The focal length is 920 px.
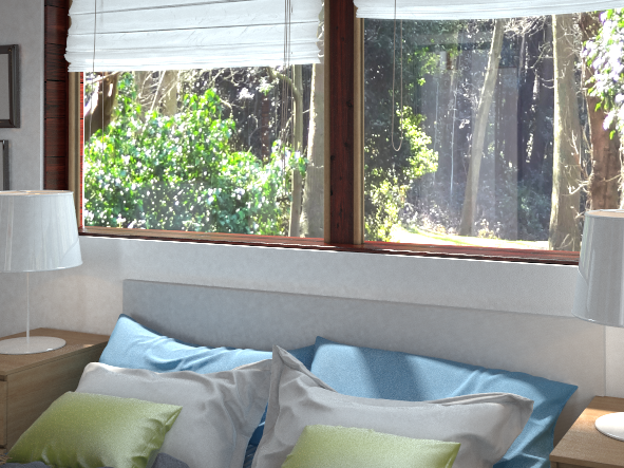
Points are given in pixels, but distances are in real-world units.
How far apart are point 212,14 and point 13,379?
5.06 ft

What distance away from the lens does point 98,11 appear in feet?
12.7

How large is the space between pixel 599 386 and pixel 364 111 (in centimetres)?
124

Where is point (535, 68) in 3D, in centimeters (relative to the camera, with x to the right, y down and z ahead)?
(76, -56, 306)

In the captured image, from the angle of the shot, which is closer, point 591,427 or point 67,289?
point 591,427

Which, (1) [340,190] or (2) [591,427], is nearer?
(2) [591,427]

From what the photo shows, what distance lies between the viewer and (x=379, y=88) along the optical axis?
3.33m

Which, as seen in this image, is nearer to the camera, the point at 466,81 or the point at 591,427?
the point at 591,427

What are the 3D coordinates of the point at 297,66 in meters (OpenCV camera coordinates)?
(-0.06, -0.64, 3.48)

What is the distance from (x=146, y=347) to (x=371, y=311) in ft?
2.72

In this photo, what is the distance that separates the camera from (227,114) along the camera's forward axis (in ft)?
12.0

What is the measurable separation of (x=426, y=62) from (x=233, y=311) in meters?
1.16

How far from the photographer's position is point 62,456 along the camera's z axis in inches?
111

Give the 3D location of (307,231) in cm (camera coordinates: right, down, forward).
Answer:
(-2, -1, 353)

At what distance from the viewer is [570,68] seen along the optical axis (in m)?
3.00

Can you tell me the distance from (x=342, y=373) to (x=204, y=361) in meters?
0.51

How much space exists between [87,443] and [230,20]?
5.46 ft

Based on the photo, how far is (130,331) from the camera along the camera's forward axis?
351 centimetres

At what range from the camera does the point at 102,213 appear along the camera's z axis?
3.99m

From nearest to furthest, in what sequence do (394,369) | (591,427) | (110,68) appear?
(591,427) → (394,369) → (110,68)

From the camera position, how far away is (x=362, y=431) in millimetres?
2568

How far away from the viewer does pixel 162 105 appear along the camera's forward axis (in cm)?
380

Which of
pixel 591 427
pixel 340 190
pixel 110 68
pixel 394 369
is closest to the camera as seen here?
pixel 591 427
